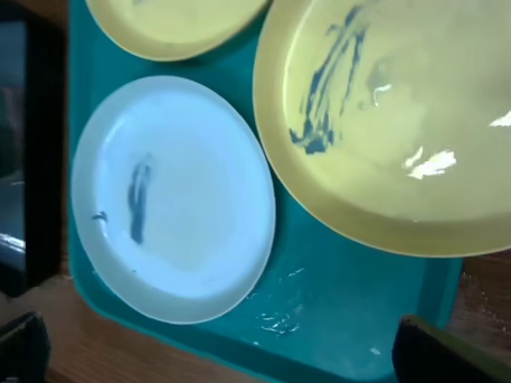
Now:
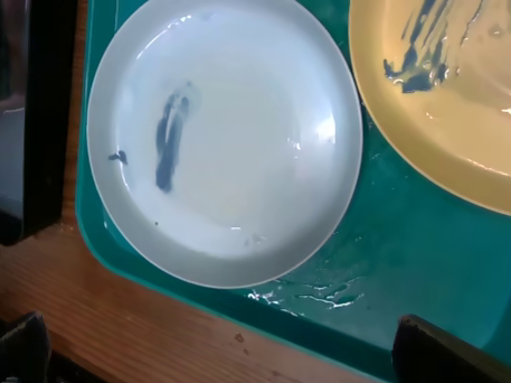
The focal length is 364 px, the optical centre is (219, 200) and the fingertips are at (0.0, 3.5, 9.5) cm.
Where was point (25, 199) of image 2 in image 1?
[26, 254]
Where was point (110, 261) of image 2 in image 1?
[99, 306]
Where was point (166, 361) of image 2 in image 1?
out of view
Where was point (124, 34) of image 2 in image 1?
[97, 117]
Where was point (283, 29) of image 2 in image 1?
[213, 111]
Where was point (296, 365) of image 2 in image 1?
out of view
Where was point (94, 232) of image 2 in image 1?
[85, 280]
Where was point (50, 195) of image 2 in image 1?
[49, 250]
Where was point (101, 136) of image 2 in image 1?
[84, 199]
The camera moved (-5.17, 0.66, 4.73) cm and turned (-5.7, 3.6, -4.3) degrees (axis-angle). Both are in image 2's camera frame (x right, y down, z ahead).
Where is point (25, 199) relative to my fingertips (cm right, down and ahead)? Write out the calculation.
Same point in image 1: (26, 254)
Lens distortion: small
With the camera's turn undone = (26, 254) rotated by (5.7, -3.6, 4.3) degrees = (-5, 203)
Shift in x = -5 - 25 = -30 px
Pixels from centre = -5 - 219 = -224 px
Depth = (focal length · move right - pixels from centre · move ahead) / shift = (364 · (-5.17) - (-224) · 4.73) / (-30) = (-1881.88 - (-1059.52)) / (-30) = -822.36 / (-30) = 27.4 cm
Right of the camera ≈ -14.8 cm
Down from the camera ≈ 0.0 cm
Offset = (right, down, depth) - fingertips = (-14.8, 0.0, 27.4) - (0.0, 3.5, 9.5) = (-14.8, -3.5, 17.9) cm
Between the fingers? no
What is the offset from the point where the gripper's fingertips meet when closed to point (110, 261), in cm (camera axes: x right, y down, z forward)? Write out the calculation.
Same point in image 1: (99, 306)
Lens distortion: small
With the camera's turn undone = (99, 306) rotated by (5.7, -3.6, 4.3) degrees = (70, 260)
Shift in x = 70 - 110 = -40 px
Pixels from centre = 70 - 219 = -149 px
Depth = (focal length · move right - pixels from centre · move ahead) / shift = (364 · (-5.17) - (-149) · 4.73) / (-40) = (-1881.88 - (-704.77)) / (-40) = -1177.11 / (-40) = 29.4 cm
Right of the camera = (x - centre x) · depth / focal length = (110 - 219) · 29.4 / 364 = -8.8 cm
Down from the camera = (y - centre y) · depth / focal length = (261 - 200) · 29.4 / 364 = 4.9 cm
Offset = (right, down, depth) - fingertips = (-8.8, 4.9, 29.4) - (0.0, 3.5, 9.5) = (-8.8, 1.4, 19.9) cm
Between the fingers? no
